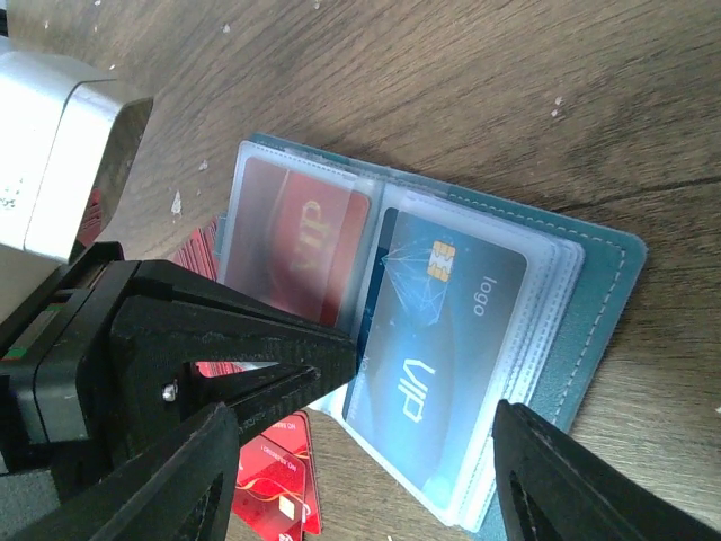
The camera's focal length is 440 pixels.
- How far is the surface at (420, 173) beyond the surface at (468, 524) as seen from the camera? Measure in millimeters. A rough figure will do. Spell it out.
- twenty millimetres
- The surface at (510, 132) — depth? Measure in millimeters. A rough figure will do. Spell it out.
- one hundred thirty millimetres
- Estimate depth: the surface at (266, 88). Measure in millimeters. A rough figure will do. Spell it out.
- two hundred thirteen millimetres
- how far is it the surface at (379, 259) to the surface at (255, 126)
Measure in millimeters. A rough figure will do. Spell it out.
- one hundred fifteen millimetres
- If I'm looking through this camera, how far away is the surface at (255, 126)? Measure in millimeters. A rough figure will do. Spell it out.
- two hundred twenty-one millimetres
- distance camera the surface at (586, 337)
Measure in millimeters. A rough figure will do. Spell it out.
- one hundred eleven millimetres
- Tell me if the surface at (379, 259) is nearer to the camera than 87 millimetres. Write 1 for yes and 0 for no.
- 0
